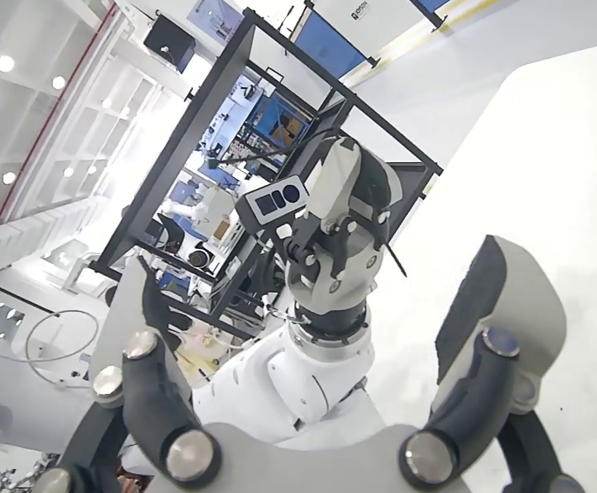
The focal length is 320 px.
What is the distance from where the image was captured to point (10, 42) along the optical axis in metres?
2.727

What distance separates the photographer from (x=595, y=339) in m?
0.263

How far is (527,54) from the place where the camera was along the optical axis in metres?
1.298

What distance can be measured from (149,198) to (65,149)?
14.909 feet

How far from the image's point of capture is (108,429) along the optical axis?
7.3 centimetres

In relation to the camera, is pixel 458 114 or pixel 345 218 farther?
pixel 458 114

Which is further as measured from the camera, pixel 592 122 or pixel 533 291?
pixel 592 122

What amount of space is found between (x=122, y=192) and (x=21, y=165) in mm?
1393

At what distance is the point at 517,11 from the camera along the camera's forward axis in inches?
60.31

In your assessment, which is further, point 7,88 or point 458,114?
point 7,88

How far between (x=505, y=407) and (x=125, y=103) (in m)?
5.576

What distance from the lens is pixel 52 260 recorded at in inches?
180.56

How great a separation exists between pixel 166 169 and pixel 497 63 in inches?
66.01

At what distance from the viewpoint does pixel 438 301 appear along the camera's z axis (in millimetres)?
448

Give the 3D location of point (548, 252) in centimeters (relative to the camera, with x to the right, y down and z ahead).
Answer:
(27.8, 0.9, 33.5)

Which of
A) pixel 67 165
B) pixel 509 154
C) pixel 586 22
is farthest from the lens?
pixel 67 165

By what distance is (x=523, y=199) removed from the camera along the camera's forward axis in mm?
394

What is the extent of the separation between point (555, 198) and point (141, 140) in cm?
561.3

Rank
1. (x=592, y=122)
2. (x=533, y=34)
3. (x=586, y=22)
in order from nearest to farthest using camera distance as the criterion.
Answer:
(x=592, y=122) → (x=586, y=22) → (x=533, y=34)

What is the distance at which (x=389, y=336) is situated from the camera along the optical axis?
1.645 feet

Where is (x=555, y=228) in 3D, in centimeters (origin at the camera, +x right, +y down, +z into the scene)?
(29.3, -1.8, 33.9)

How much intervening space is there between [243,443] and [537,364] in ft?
0.221

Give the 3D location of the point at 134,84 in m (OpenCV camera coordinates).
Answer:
(-2.380, -2.306, 4.503)
